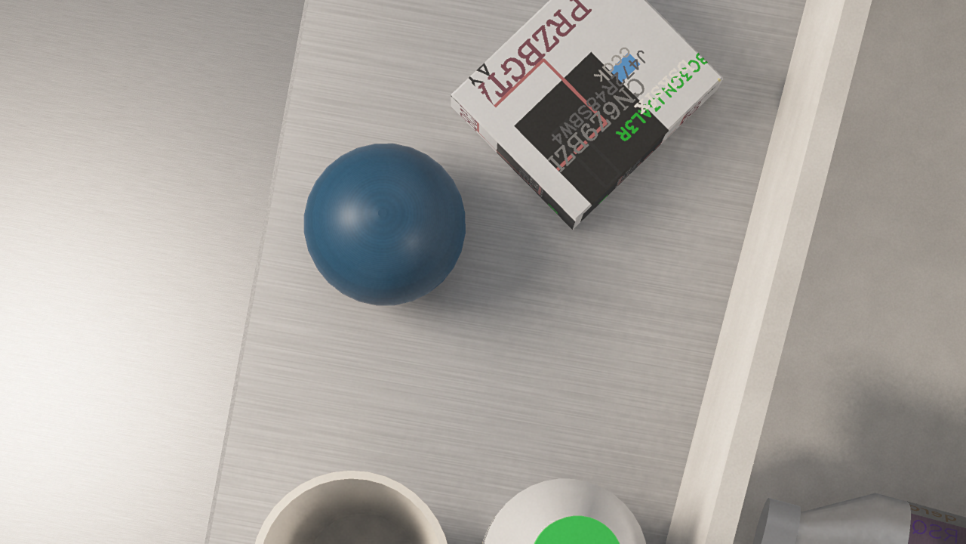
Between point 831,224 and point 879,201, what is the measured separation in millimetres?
23

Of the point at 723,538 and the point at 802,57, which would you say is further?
the point at 802,57

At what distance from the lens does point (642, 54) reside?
101.8cm

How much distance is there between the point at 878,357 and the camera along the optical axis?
3.375ft

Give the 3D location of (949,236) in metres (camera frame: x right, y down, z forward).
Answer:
(0.198, -0.015, 1.035)

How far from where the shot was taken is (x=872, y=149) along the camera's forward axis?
3.409 feet

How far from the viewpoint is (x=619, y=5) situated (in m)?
1.020

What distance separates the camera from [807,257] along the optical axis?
1.033 m

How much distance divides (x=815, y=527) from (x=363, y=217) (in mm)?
219

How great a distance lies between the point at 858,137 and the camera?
3.411 feet

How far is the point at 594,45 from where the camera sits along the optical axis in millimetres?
1018

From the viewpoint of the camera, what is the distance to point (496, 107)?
101.4cm

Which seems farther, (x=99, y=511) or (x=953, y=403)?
(x=99, y=511)

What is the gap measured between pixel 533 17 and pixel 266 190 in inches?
29.31

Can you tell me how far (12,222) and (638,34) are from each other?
825 mm

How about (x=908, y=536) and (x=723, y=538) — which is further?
(x=908, y=536)

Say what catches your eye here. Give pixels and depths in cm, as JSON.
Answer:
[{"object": "box", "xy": [585, 97], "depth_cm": 101.5}]

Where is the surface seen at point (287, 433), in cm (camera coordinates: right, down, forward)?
(-8.2, 6.8, 102.6)
